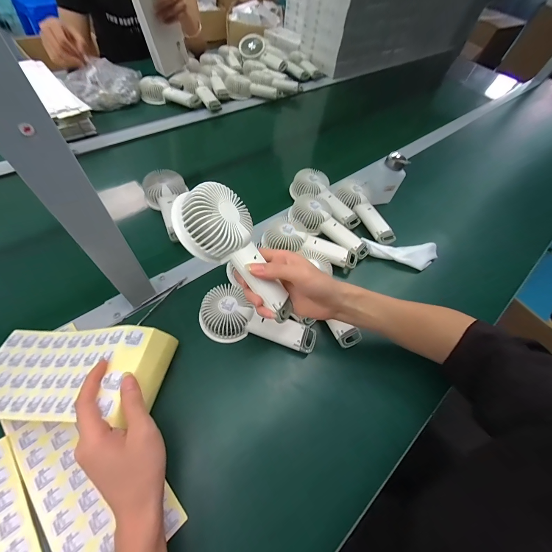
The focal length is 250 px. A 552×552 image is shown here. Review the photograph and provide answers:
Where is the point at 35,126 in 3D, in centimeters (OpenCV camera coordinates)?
(-17.1, -10.6, 17.9)

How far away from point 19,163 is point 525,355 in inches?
19.57

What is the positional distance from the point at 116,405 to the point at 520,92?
6.088 ft

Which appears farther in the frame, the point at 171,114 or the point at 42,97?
the point at 171,114

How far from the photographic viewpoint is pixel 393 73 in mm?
1218

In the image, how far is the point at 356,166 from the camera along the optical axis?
172.5 centimetres

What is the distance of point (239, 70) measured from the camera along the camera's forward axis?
86.6cm

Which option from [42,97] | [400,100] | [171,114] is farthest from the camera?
[400,100]

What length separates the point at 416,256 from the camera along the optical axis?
0.507 meters

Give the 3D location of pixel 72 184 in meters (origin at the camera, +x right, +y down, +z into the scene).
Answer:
(-0.173, -0.078, 0.215)

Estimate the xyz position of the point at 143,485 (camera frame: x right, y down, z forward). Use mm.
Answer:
(-127, 200, 242)

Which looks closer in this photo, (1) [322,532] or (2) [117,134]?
(1) [322,532]

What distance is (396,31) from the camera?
103.5 cm

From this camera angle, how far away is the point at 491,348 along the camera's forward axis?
0.282 metres

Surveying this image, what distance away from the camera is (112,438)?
0.245m

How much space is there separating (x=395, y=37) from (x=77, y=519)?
5.370 feet

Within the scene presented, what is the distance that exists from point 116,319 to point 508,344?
52.3cm

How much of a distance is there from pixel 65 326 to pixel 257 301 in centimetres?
30.2

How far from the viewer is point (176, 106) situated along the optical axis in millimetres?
729

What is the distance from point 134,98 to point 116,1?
55.2 cm

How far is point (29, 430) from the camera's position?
306 millimetres

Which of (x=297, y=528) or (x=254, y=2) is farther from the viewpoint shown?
(x=254, y=2)

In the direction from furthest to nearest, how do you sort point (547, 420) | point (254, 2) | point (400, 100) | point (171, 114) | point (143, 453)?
point (254, 2), point (400, 100), point (171, 114), point (143, 453), point (547, 420)
